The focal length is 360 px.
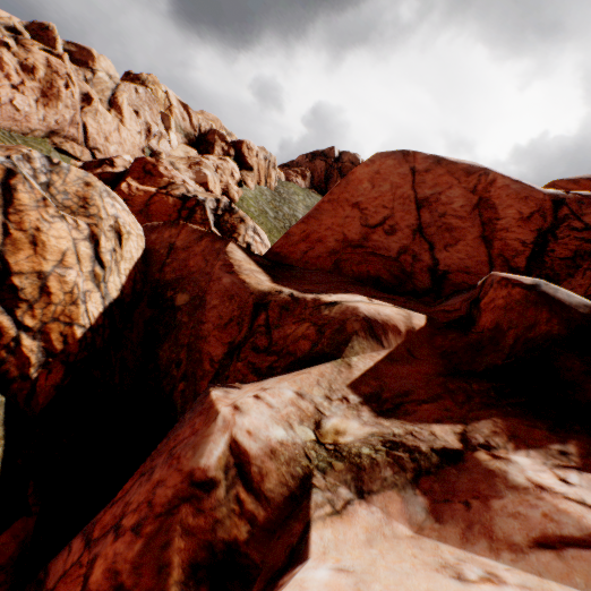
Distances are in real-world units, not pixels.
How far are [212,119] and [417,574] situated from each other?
59.3 m

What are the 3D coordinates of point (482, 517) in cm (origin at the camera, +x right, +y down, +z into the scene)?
(303, 357, 599)

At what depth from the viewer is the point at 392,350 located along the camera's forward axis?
11.4 m

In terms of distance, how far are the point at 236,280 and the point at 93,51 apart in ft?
91.7

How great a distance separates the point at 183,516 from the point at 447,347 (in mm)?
9194

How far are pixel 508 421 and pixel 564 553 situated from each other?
3.14 meters

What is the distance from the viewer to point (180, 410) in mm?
14020

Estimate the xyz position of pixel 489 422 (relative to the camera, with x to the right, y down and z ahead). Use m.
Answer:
(4.27, 2.78, 8.07)

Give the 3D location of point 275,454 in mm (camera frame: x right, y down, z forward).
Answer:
(-367, 2968, 6956)

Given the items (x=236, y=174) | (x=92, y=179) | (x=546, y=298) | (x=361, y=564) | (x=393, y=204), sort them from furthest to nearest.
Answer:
(x=236, y=174)
(x=393, y=204)
(x=92, y=179)
(x=546, y=298)
(x=361, y=564)

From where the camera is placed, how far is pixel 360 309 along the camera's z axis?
11776 mm

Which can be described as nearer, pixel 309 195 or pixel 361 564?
pixel 361 564

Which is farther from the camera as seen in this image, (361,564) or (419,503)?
(419,503)

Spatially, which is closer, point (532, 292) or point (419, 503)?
point (419, 503)

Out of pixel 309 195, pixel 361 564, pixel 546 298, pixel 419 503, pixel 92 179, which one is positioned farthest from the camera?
pixel 309 195

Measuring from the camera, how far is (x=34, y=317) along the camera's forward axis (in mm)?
12468

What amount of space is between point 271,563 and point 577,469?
226 inches

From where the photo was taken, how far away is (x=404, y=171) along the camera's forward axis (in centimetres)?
2332

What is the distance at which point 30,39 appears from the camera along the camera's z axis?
25670 mm

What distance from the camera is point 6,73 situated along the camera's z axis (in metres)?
22.2

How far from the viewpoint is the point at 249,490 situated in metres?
6.52

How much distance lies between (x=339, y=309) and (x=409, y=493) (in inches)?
248

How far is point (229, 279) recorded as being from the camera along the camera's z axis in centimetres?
1488
